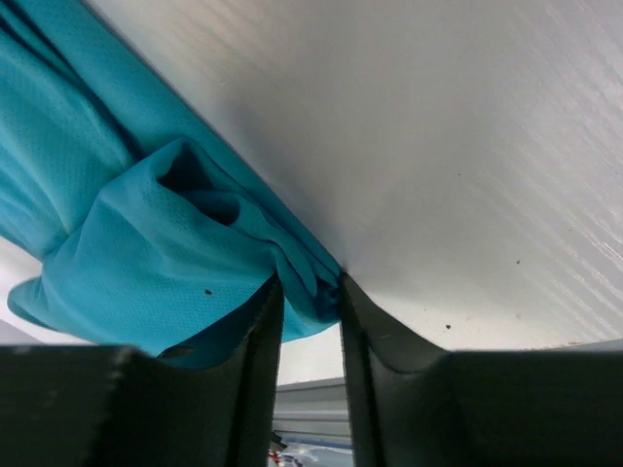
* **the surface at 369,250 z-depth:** 13.2 centimeters.
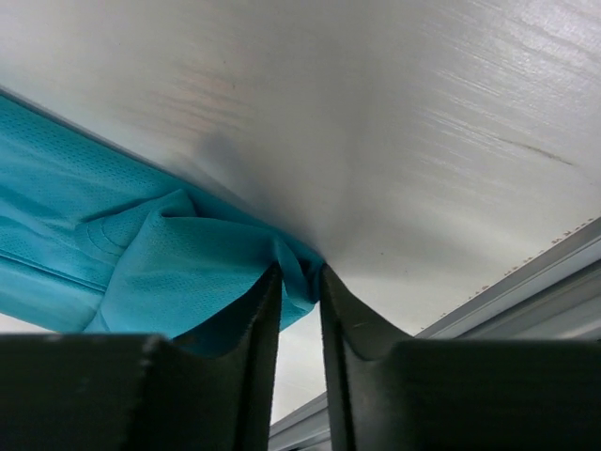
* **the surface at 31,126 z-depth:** 11.6 centimeters.
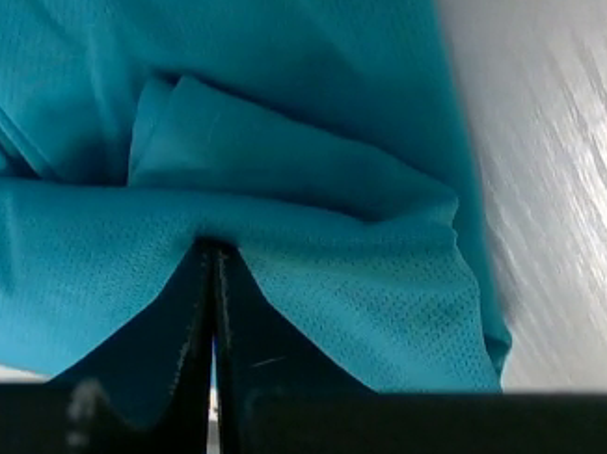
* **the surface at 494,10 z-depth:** 11.4 centimeters.
